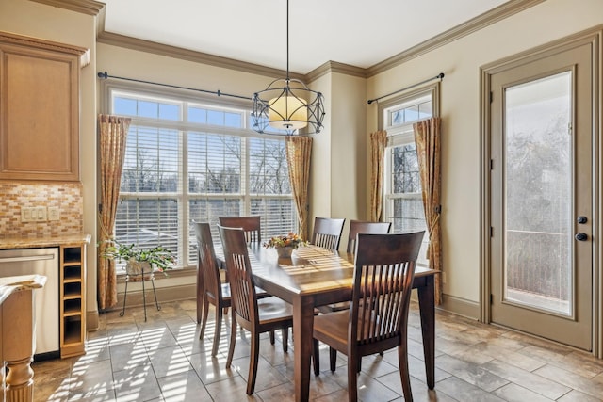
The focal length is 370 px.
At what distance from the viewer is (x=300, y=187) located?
5027mm

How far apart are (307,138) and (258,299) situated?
9.13 ft

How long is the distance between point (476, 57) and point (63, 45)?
3718 mm

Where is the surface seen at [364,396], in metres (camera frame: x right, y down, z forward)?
(0.38, 1.19, 2.23)

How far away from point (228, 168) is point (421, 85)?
2535 mm

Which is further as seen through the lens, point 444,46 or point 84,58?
point 444,46

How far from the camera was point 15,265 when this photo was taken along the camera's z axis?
101 inches

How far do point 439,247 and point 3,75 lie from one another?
4.16 m

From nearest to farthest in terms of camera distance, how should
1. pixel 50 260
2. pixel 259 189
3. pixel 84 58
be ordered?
pixel 50 260 < pixel 84 58 < pixel 259 189

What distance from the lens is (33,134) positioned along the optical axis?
2.87m

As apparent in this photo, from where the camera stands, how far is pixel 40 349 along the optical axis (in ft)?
8.86

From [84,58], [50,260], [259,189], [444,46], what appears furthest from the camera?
[259,189]

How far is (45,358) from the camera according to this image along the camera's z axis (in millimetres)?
2725

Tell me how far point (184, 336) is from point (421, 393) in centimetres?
201

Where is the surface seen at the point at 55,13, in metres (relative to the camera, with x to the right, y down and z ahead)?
(-2.16, -1.64, 3.21)

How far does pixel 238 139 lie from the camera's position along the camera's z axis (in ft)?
15.6

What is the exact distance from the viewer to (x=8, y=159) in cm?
279

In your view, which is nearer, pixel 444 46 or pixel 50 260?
pixel 50 260

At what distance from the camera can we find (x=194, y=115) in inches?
177

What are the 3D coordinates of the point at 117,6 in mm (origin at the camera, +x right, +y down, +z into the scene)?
(-1690, -1790, 3361)

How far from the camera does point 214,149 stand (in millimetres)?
4590

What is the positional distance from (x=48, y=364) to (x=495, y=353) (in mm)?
3361

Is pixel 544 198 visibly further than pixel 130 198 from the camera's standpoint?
No
